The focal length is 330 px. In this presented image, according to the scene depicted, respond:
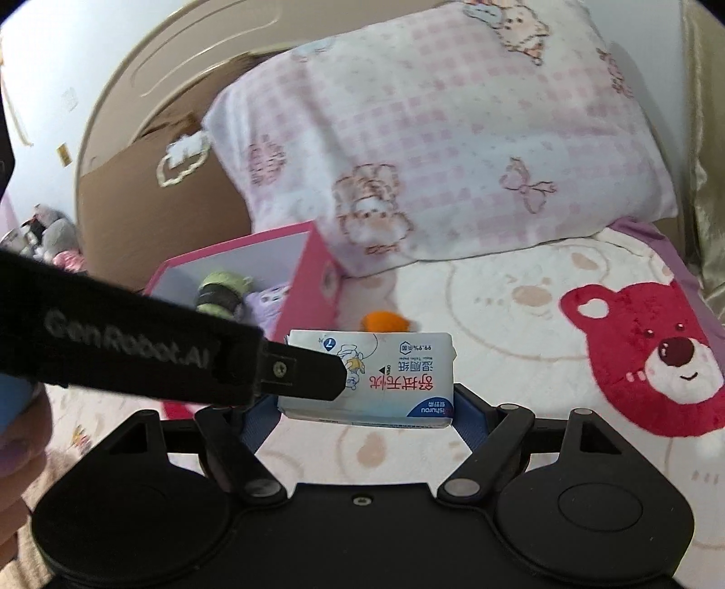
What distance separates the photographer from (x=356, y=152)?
43.0cm

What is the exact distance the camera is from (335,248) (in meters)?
0.461

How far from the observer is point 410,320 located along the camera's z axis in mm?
402

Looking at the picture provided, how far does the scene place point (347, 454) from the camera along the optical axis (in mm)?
309

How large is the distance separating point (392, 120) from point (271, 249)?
246mm

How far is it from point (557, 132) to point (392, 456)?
17.17 inches

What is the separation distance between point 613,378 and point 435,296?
0.234 m

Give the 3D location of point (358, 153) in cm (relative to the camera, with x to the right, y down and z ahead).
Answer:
(-0.4, -22.1, 43.0)

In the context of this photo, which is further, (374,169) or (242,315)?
(242,315)

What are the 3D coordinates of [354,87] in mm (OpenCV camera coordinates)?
(-10, -315, 393)

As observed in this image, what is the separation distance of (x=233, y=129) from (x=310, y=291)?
0.318 meters

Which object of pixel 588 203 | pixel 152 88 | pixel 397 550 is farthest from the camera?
pixel 152 88

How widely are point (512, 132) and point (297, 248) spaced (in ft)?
1.084

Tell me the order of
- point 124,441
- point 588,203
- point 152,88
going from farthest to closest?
1. point 152,88
2. point 588,203
3. point 124,441

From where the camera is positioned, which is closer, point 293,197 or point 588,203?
point 588,203

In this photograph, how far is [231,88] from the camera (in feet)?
1.439

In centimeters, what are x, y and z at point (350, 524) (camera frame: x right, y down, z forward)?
(-0.2, 3.5, 4.8)

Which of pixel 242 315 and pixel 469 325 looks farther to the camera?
pixel 242 315

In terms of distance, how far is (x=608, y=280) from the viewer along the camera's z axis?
0.335m

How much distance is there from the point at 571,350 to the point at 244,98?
21.81 inches

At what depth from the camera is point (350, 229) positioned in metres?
0.449

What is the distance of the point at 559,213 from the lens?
37.5cm

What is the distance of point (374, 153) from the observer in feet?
1.391
